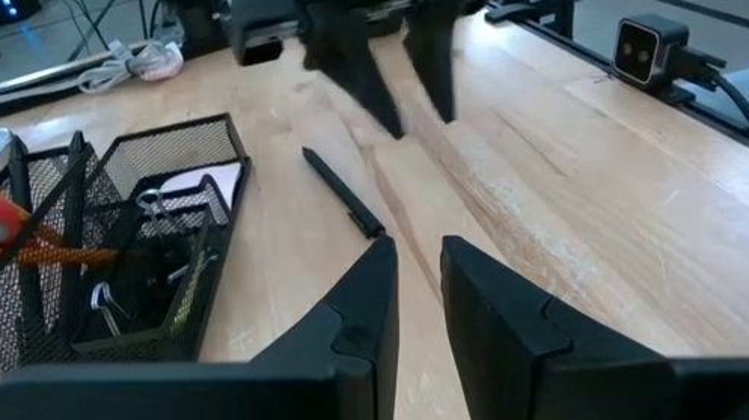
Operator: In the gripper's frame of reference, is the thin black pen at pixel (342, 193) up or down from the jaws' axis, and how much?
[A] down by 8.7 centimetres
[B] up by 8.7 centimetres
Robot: [A]
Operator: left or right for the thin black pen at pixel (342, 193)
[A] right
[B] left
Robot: [B]
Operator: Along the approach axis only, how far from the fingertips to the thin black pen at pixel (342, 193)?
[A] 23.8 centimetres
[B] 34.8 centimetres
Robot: [A]
